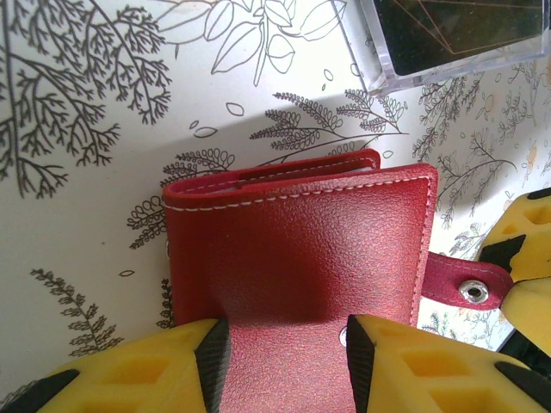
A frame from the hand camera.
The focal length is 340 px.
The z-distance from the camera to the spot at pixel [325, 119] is 10.7 centimetres.
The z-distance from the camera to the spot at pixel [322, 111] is 10.6 centimetres.
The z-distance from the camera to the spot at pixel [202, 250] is 8.0 centimetres.
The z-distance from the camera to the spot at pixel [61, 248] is 7.1 centimetres.
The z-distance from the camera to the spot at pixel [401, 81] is 11.0 centimetres.
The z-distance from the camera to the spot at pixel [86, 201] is 7.2 centimetres.
